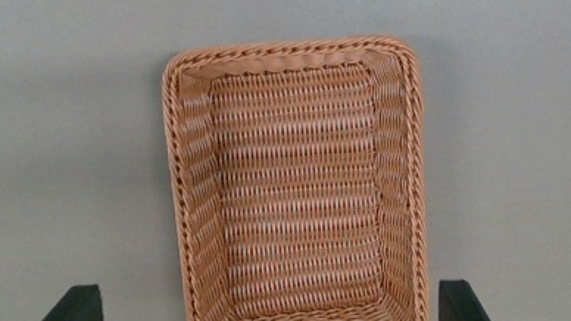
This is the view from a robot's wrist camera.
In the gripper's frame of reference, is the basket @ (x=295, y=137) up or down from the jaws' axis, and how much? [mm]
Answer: down by 47
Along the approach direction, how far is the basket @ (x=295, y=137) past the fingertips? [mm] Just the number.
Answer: 437
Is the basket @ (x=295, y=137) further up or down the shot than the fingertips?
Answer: up
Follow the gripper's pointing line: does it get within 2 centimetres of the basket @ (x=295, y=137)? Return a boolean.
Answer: false
